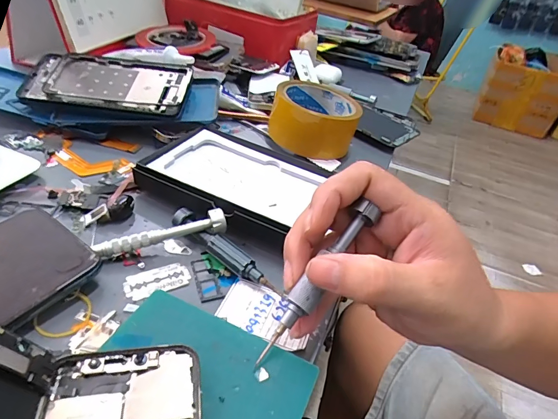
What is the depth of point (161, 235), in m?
0.263
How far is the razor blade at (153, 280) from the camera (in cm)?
25.8
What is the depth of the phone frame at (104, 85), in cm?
40.2
